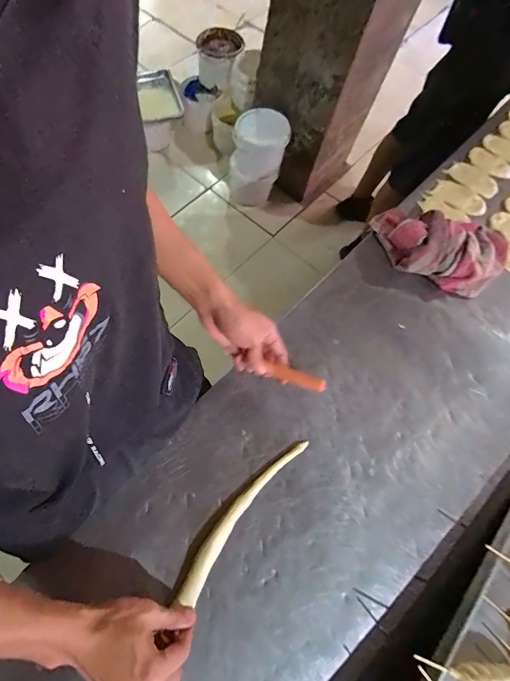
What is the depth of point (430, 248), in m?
0.61
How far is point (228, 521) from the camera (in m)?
0.47
